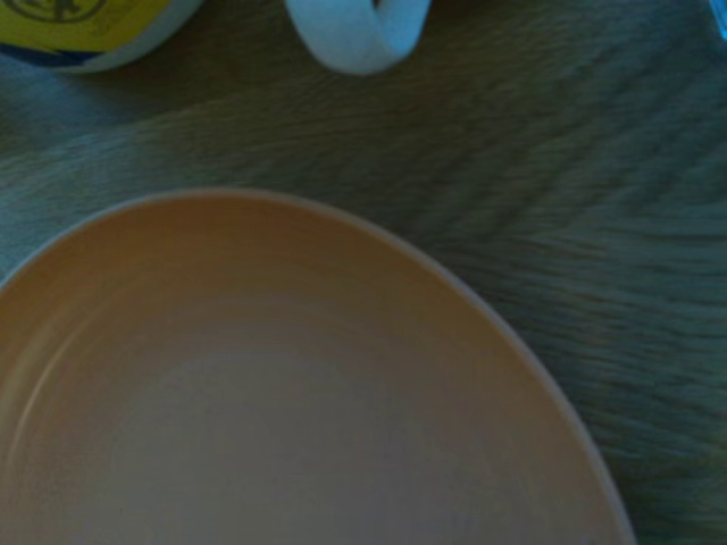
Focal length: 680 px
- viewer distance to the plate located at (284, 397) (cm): 18
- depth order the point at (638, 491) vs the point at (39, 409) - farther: point at (39, 409)
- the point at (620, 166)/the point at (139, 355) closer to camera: point at (620, 166)
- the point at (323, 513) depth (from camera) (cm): 17
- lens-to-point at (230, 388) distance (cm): 19
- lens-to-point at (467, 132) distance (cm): 17
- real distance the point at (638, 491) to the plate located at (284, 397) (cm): 9
